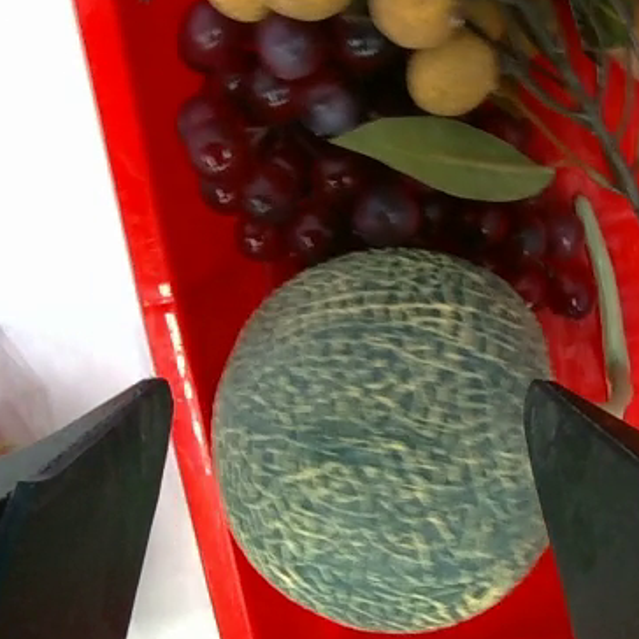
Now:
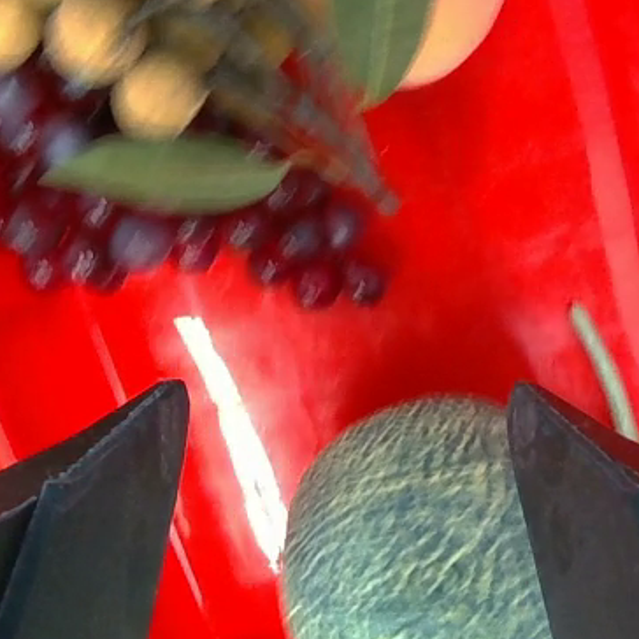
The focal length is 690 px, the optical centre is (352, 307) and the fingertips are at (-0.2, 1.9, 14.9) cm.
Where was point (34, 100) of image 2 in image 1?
[317, 57]
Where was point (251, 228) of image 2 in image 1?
[493, 224]
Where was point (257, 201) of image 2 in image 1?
[521, 196]
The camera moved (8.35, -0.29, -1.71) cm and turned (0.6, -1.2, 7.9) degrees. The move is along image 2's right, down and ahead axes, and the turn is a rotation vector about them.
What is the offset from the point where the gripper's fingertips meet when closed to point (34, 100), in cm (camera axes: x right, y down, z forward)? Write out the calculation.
In image 1: (317, 57)
Lens distortion: small
Corrected for the turn = (317, 57) rotated by (-0.6, 1.2, -7.9) degrees = (298, 72)
Shift in x = 298 - 34 = 264 px
Pixels from centre = 298 - 352 = -54 px
Depth = (focal length × move right - pixels from centre × move ahead) / shift = (690 × 8.35 - (-54) × (-1.71)) / 264 = (5761.5 - 92.34) / 264 = 5669.16 / 264 = 21.5 cm
Right of the camera = (x - centre x) × depth / focal length = (34 - 352) × 21.5 / 690 = -9.9 cm
Down from the camera = (y - centre y) × depth / focal length = (100 - 307) × 21.5 / 690 = -6.5 cm
From the fingertips = (right, down, depth) - fingertips = (-9.9, -6.5, 21.5) - (-0.2, 1.9, 14.9) = (-9.7, -8.4, 6.6) cm
Between the fingers? no
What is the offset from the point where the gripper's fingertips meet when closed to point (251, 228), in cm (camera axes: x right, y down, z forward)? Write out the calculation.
In image 1: (493, 224)
Lens distortion: small
Corrected for the turn = (493, 224) rotated by (-0.6, 1.2, -7.9) degrees = (496, 211)
Shift in x = 496 - 251 = 245 px
Pixels from centre = 496 - 352 = 144 px
Depth = (focal length × move right - pixels from centre × move ahead) / shift = (690 × 8.35 - 144 × (-1.71)) / 245 = (5761.5 - (-246.24)) / 245 = 6007.74 / 245 = 24.5 cm
Right of the camera = (x - centre x) × depth / focal length = (251 - 352) × 24.5 / 690 = -3.6 cm
Down from the camera = (y - centre y) × depth / focal length = (228 - 307) × 24.5 / 690 = -2.8 cm
From the fingertips = (right, down, depth) - fingertips = (-3.6, -2.8, 24.5) - (-0.2, 1.9, 14.9) = (-3.4, -4.7, 9.6) cm
Between the fingers? no
